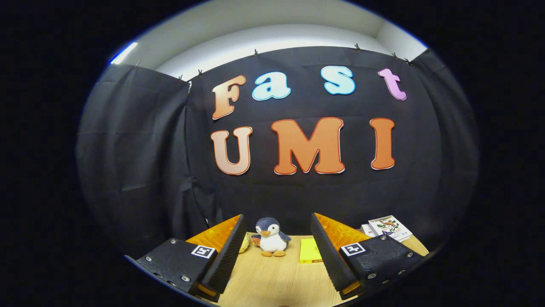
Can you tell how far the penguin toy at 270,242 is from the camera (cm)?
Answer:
47 cm.
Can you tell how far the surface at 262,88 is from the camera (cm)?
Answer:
75 cm.
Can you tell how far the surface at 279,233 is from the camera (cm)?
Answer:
50 cm.
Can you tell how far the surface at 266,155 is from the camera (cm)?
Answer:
76 cm.
